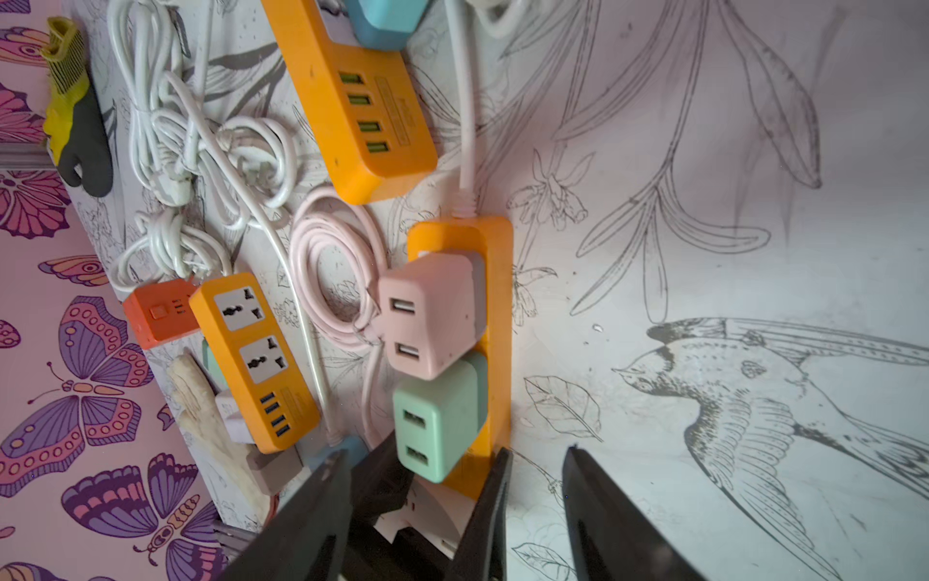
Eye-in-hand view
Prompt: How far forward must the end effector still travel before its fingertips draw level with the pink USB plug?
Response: Roughly 3.7 centimetres.

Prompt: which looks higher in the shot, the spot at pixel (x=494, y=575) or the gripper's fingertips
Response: The gripper's fingertips.

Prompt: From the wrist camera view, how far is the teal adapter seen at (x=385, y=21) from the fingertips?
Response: Roughly 17.4 centimetres.

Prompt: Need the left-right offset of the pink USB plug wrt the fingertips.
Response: 1.0 centimetres to the left.

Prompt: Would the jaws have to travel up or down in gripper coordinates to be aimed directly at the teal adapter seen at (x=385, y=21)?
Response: Up.

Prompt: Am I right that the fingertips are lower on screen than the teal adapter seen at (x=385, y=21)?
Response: Yes.

